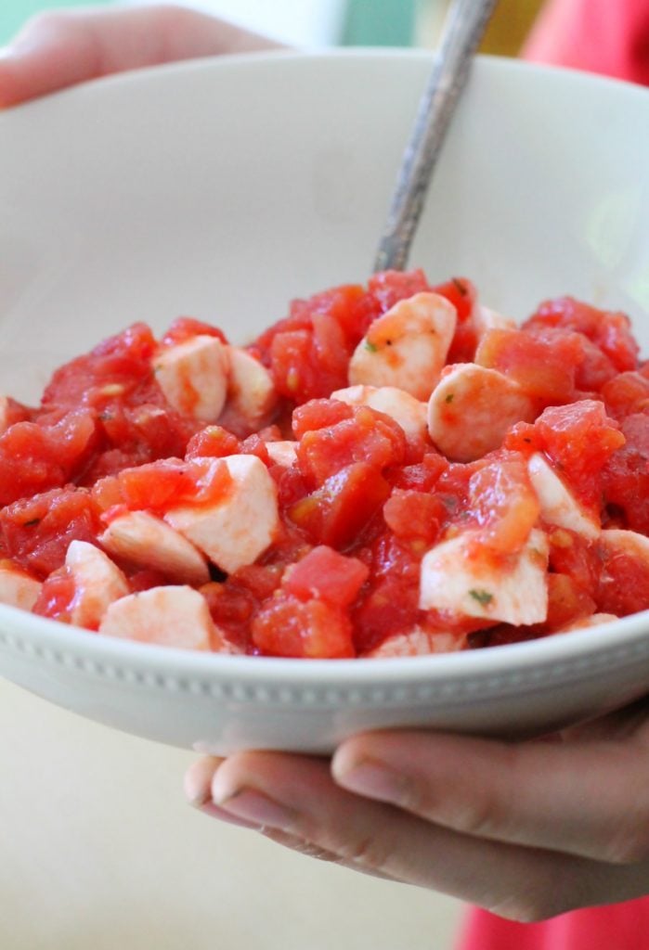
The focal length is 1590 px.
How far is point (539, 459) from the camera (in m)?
0.331
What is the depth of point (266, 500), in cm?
32.7
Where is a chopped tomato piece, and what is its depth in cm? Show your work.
Position in the image: (303, 629)
Opposite edges: (253, 623), (351, 635)
Span in the image = sqrt((351 - 253)^2 + (635 - 623)^2) = 99 px
Physical span: about 1.9 cm
Depth = focal length * physical span / span in the image = 1590 * 1.9 / 99 = 30.5 cm
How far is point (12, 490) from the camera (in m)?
0.352
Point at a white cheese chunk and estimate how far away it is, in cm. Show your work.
Position in the image: (486, 581)
Opposite edges: (420, 577), (546, 584)
Span in the image = sqrt((546 - 420)^2 + (584 - 577)^2) = 126 px
Physical span: about 2.4 cm
Depth = focal length * physical span / span in the image = 1590 * 2.4 / 126 = 30.3 cm
